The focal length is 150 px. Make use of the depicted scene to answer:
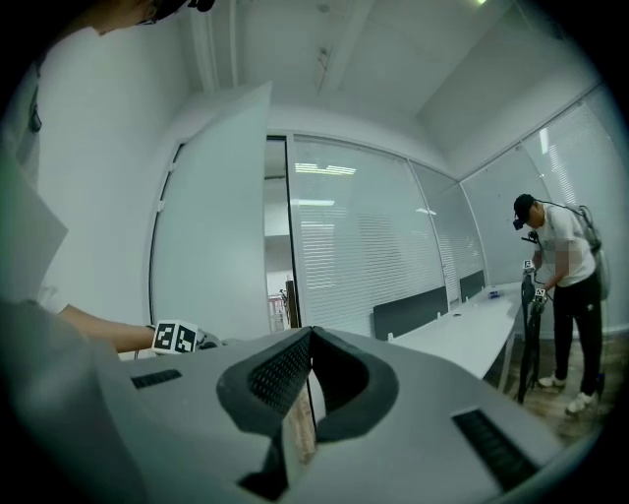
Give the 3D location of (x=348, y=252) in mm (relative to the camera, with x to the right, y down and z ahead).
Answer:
(209, 1, 888)

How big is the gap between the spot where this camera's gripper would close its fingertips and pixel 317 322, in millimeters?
725

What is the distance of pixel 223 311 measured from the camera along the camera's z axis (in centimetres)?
67.1

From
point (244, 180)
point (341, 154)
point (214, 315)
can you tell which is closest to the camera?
point (214, 315)

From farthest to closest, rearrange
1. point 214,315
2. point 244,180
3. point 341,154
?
point 341,154 > point 244,180 > point 214,315

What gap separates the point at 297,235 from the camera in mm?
825

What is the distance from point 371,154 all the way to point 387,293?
1200mm

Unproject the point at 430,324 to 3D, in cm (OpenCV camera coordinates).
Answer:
(84.6, 52.0, 84.7)

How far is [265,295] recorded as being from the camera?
0.73 meters

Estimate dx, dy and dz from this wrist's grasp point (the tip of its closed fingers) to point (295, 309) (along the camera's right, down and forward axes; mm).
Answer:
(-92, 251, 650)

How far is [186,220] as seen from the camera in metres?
0.71

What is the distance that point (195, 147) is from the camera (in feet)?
2.65

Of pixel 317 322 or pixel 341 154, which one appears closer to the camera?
pixel 317 322

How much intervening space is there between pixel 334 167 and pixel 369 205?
37.9 cm

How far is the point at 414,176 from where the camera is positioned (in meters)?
1.24

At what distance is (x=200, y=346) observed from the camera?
0.24 m

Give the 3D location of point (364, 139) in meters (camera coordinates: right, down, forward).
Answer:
(0.480, -1.081, 1.179)

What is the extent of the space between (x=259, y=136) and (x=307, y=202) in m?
0.70

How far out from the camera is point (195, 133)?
0.80 metres

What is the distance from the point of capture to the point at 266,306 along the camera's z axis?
0.73 meters

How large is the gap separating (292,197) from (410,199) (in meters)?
1.03

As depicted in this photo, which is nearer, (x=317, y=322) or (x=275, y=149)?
(x=317, y=322)

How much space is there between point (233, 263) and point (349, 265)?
2.156ft

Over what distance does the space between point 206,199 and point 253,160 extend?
40.5cm

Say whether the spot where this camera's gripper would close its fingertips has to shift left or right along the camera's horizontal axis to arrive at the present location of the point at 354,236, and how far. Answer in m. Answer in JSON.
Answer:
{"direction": "right", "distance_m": 0.264}

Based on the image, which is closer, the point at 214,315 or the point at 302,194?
the point at 214,315

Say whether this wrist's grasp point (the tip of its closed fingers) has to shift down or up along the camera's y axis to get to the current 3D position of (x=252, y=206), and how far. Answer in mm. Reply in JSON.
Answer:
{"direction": "up", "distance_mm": 327}
